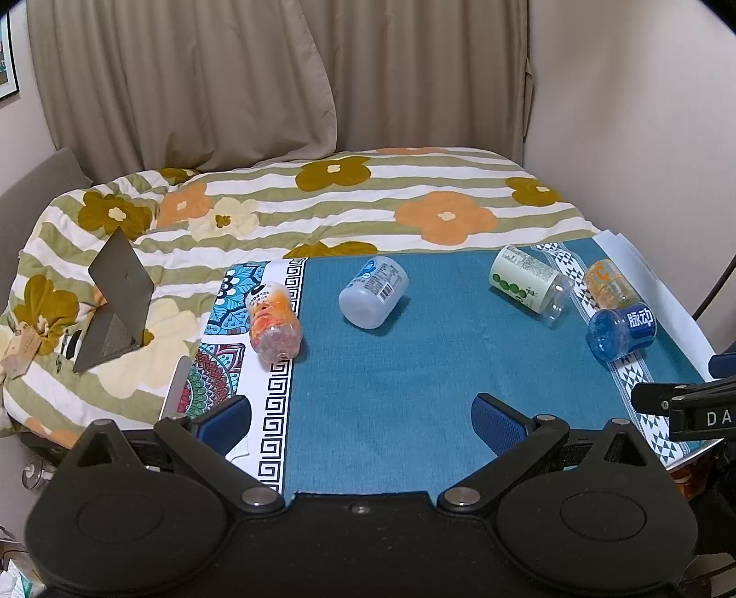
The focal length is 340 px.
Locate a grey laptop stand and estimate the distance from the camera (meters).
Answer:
(115, 299), 0.590 meters

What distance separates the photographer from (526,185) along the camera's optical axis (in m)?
1.04

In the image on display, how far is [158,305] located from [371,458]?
707 mm

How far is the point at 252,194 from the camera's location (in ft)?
3.59

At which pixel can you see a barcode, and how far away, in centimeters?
(386, 291), 39.1 centimeters

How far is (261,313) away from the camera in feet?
1.21

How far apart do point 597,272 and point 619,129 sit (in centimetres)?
80.3

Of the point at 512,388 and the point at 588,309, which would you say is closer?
the point at 512,388

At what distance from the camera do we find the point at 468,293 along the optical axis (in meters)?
0.45

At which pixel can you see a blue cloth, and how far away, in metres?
(391, 368), 0.378 metres

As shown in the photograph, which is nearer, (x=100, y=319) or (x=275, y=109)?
(x=100, y=319)

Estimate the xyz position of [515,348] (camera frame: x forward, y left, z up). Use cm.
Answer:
(38.3, -18.6, -3.5)

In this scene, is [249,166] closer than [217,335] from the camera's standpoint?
No

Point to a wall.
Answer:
(644,115)

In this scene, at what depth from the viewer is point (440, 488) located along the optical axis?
280mm

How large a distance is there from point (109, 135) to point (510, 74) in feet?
6.04

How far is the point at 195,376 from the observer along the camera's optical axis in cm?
36.9

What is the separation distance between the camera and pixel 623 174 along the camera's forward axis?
2.582 feet

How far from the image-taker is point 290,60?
3.355ft

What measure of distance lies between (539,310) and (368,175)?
868mm

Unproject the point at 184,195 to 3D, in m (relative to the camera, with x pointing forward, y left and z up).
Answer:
(1.144, 0.685, 0.480)
